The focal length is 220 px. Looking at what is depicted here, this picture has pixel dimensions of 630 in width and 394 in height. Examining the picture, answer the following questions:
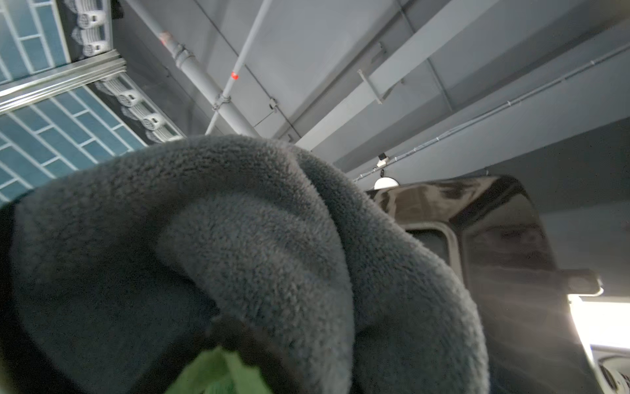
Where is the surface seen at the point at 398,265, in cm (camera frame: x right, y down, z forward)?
(2.3, 1.8, 6.2)

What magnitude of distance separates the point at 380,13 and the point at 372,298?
1963 mm

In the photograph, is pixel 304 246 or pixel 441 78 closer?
pixel 304 246

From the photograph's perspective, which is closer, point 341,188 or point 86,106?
point 341,188

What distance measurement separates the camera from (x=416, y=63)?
137.0 cm

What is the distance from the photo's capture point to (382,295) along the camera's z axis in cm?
6.2

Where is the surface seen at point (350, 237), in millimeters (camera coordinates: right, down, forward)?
(10, 11, 64)

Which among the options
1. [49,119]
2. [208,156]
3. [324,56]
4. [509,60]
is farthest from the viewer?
[324,56]

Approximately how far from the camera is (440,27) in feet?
4.08

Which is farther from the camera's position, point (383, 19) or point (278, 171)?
point (383, 19)

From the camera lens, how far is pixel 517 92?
1.44m

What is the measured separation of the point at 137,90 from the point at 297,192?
2.712 feet

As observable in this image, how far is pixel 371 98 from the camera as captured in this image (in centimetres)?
157.1

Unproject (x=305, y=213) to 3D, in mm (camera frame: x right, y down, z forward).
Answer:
(-3, 4, 61)

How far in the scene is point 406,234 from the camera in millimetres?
66

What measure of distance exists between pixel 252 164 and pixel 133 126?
0.77 meters

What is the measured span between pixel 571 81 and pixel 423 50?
810 millimetres

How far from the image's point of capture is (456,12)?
118.7cm

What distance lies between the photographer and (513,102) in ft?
4.76

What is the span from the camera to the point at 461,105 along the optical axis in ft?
5.57

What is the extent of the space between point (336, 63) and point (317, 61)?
17.0cm

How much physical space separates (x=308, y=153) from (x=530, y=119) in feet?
6.51

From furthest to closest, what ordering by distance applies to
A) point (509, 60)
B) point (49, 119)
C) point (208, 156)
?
point (509, 60), point (49, 119), point (208, 156)
